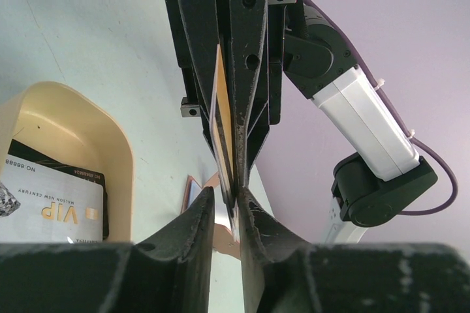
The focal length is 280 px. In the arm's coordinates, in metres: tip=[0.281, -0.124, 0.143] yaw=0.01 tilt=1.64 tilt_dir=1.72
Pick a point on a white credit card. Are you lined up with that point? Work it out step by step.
White credit card: pixel (45, 210)
Going straight down, the gripper lands at: (44, 255)
Offset right in the picture ≈ -0.026 m
Offset up in the picture ≈ 0.013 m
Picture right, in the arm's axes = (cos(yaw), sin(yaw)) = (cos(0.01), sin(0.01)) = (1.000, 0.010)
Picture up, in the arm's axes = (-sin(yaw), cos(yaw)) = (-0.010, 1.000)
Move = offset right * picture right + offset up * picture up = -0.026 * (1.000, 0.010) + 0.013 * (-0.010, 1.000) = (-0.026, 0.013) m
Goal = tip + move = (0.281, -0.124) + (-0.026, 0.013) = (0.255, -0.111) m
Length of the move = sqrt((-0.026)^2 + 0.013^2) = 0.029 m
Lined up (within 0.02 m)? 0.029 >= 0.02, so no
